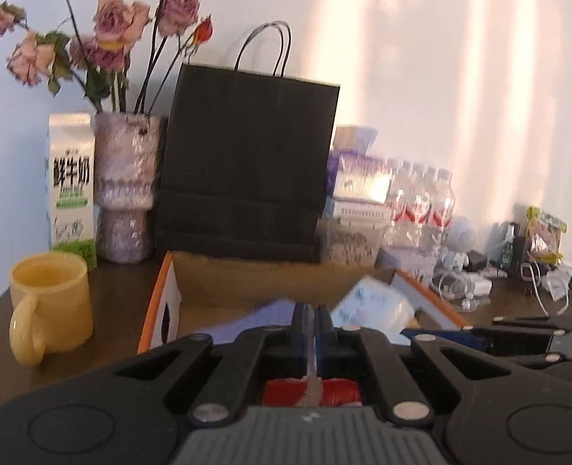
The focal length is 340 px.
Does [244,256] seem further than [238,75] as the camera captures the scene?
Yes

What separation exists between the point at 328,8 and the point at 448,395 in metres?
0.687

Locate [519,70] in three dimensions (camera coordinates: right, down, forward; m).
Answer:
(0.591, -0.418, 0.657)

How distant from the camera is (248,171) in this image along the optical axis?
522mm

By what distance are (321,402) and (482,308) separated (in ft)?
1.501

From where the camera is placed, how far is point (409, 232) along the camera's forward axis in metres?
0.671

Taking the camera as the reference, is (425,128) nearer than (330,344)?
No

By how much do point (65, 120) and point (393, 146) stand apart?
0.605 meters

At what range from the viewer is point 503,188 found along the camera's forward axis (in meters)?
0.744

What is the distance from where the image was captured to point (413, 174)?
0.670m

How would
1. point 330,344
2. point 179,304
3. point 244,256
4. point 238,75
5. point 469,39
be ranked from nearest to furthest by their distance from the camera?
point 330,344, point 179,304, point 238,75, point 244,256, point 469,39

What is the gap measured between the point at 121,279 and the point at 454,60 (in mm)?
787

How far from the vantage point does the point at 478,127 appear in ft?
2.245

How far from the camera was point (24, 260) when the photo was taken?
30.2 centimetres

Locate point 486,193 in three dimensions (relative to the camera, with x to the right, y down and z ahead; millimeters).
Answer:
(493, -95, 738)

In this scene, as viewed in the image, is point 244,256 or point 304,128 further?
point 244,256

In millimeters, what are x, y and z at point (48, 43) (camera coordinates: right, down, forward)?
(-340, -260, 338)

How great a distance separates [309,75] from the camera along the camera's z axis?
23.53 inches

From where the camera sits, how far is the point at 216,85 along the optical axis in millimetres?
482

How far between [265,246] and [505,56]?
743 mm

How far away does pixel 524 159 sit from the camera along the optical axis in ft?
2.400

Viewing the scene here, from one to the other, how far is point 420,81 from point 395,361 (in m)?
0.705

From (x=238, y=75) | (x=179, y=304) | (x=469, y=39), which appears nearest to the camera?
(x=179, y=304)
